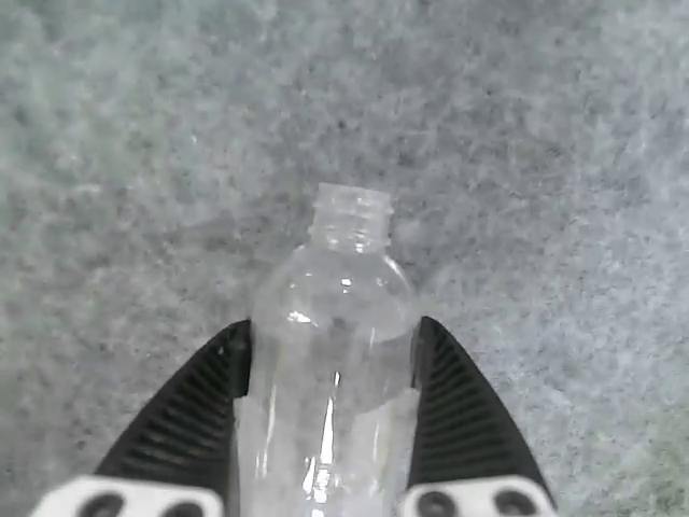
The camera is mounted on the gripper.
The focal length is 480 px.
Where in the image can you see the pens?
Not found
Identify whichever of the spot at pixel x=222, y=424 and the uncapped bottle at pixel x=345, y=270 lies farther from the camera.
The uncapped bottle at pixel x=345, y=270
